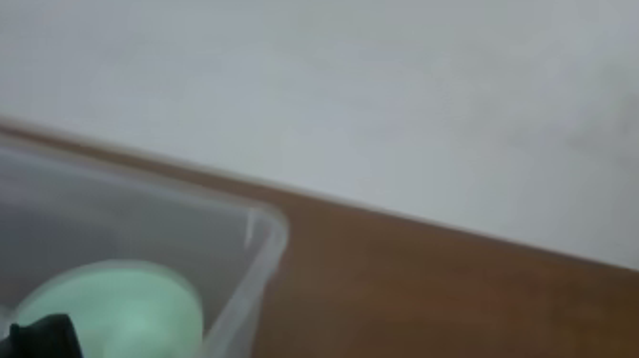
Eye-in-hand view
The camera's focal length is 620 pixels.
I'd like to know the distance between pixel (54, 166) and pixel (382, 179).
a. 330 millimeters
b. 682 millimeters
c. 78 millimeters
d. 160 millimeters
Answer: a
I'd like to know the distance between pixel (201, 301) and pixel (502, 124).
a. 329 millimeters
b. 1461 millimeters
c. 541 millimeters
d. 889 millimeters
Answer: a
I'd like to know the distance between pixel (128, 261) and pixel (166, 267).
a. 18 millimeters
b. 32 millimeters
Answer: b
